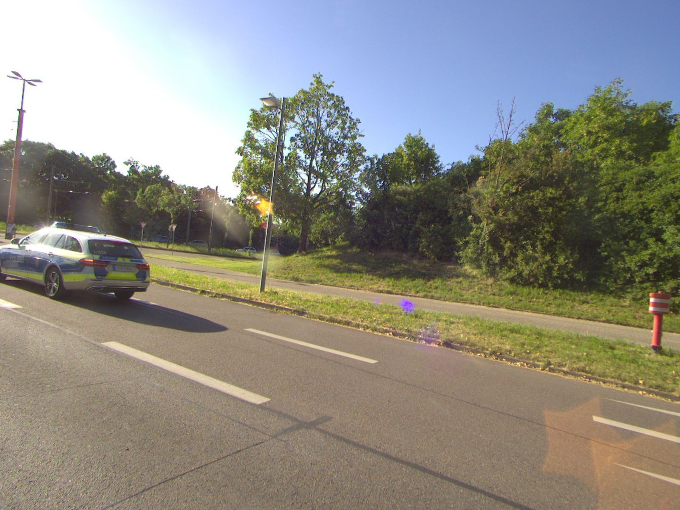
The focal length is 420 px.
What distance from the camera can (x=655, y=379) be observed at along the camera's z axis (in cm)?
762

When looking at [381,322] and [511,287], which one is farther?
[511,287]

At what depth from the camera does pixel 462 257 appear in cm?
2068

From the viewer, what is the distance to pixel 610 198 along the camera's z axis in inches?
680

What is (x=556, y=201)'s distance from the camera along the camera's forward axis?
1865cm

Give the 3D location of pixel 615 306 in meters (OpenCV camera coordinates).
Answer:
(9.76, 1.76, 15.38)

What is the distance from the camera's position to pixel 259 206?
2554 cm

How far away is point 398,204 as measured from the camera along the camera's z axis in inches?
969

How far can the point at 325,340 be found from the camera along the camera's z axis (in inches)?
334

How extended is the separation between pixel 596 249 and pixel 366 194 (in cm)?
1194

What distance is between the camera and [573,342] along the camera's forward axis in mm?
9531

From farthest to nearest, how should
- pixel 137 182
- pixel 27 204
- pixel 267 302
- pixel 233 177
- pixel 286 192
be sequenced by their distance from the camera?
pixel 137 182 → pixel 27 204 → pixel 233 177 → pixel 286 192 → pixel 267 302

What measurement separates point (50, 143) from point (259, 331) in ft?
270

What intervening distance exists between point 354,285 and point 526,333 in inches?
379

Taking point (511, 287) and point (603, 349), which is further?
point (511, 287)

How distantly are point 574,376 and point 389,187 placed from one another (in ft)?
58.9

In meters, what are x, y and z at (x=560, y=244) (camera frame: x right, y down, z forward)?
(8.87, -0.39, 17.40)

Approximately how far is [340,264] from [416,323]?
511 inches

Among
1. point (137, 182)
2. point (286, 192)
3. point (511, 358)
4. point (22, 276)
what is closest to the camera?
point (511, 358)

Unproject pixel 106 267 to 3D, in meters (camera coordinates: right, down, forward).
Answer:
(-4.71, 0.24, 8.23)

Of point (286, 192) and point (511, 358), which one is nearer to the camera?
point (511, 358)

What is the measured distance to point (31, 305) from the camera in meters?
7.86

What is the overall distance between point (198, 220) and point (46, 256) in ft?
235
